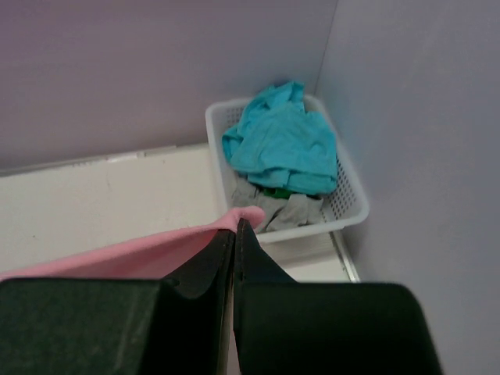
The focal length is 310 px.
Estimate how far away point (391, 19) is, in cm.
41.9
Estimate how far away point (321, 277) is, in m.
0.586
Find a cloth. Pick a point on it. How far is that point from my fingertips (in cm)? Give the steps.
Where the fingertips would meet: at (237, 226), depth ≈ 14.9 cm
Cloth: at (280, 144), depth ≈ 61.8 cm
Forward = object depth - fingertip depth = 61.8 - 14.9 = 46.9 cm
Right of the fingertips ≈ 6.6 cm
Down from the fingertips ≈ -11.2 cm
Total distance = √(forward² + right² + down²) = √(46.9² + 6.6² + (-11.2)²) = 48.7 cm
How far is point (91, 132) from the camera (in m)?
0.678
